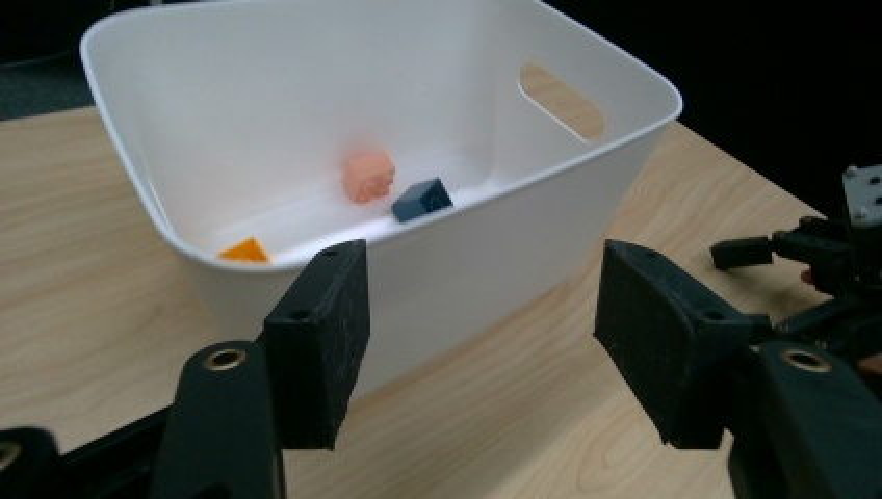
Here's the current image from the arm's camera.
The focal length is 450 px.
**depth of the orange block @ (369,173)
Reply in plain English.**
It's about 334 mm away.

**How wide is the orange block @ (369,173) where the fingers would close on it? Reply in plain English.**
Roughly 36 mm.

